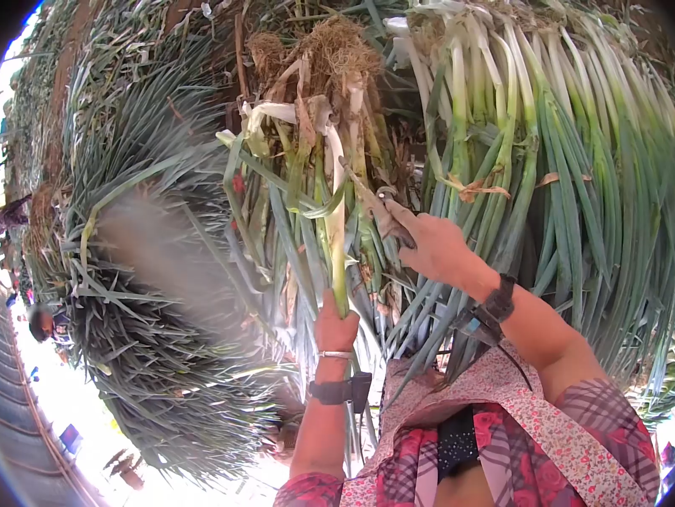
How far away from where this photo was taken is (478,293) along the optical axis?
11.35 inches

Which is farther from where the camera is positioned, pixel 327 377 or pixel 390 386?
pixel 390 386

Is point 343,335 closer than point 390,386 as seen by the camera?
Yes

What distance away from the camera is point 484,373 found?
0.44 meters

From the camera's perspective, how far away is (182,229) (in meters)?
0.72

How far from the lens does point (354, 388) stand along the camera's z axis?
37.0cm

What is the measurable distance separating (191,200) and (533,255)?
985 millimetres

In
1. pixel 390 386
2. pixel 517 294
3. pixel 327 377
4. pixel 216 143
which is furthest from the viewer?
pixel 216 143

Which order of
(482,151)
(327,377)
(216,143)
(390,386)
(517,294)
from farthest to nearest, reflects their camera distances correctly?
(216,143) > (390,386) > (482,151) > (327,377) > (517,294)

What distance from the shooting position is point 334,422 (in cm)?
34.4

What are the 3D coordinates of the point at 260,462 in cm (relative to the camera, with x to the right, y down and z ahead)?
(-51.3, 134.8, 123.4)

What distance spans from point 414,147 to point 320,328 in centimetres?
68.6

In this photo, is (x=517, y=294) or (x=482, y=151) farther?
(x=482, y=151)

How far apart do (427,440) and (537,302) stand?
0.22 metres

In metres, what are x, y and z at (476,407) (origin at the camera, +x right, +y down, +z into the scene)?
(0.169, 0.188, 0.243)

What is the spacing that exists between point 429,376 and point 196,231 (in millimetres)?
807

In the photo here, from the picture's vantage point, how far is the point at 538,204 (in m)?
0.40

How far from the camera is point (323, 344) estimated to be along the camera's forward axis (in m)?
0.40

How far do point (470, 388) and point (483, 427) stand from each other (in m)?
0.23

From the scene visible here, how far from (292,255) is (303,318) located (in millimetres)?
168

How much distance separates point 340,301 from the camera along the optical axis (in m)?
0.44

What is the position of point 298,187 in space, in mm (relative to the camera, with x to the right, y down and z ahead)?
(-74, -126, 480)

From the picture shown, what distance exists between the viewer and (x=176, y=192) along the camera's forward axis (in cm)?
72.9
